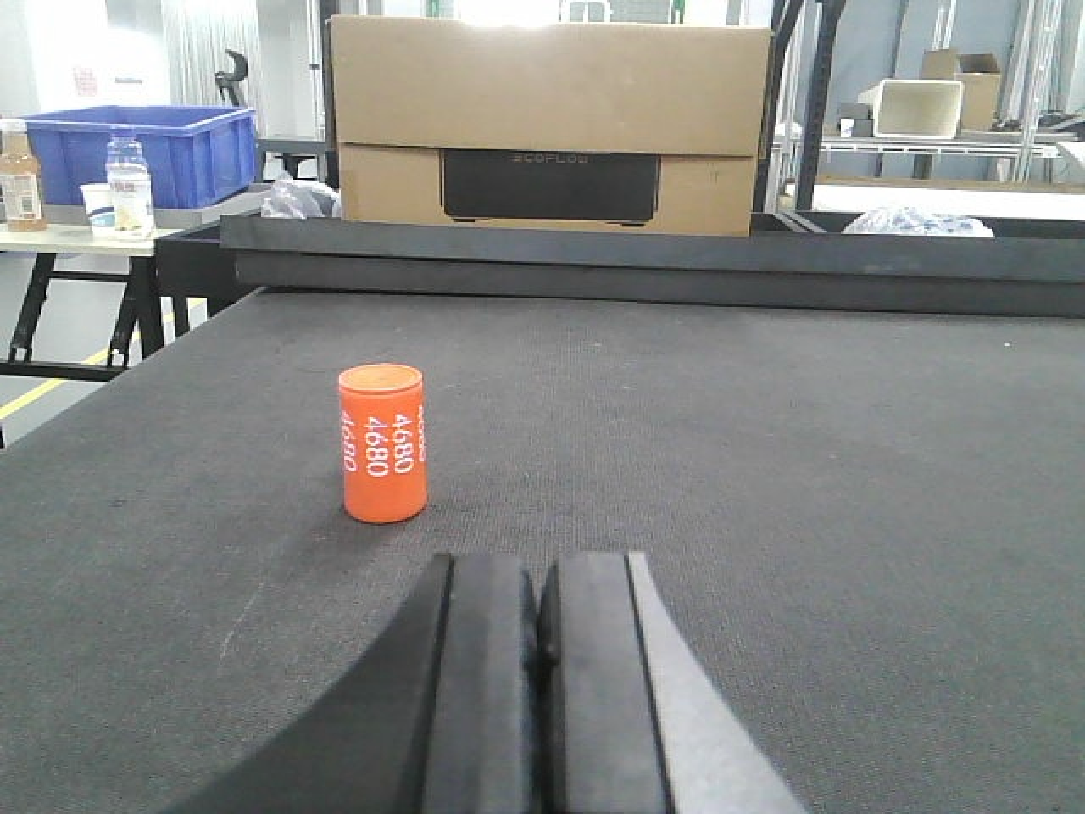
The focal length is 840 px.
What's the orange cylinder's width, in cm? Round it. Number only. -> 4
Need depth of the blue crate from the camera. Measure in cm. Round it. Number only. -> 145
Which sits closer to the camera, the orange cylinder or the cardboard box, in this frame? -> orange cylinder
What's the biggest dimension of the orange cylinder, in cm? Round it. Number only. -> 9
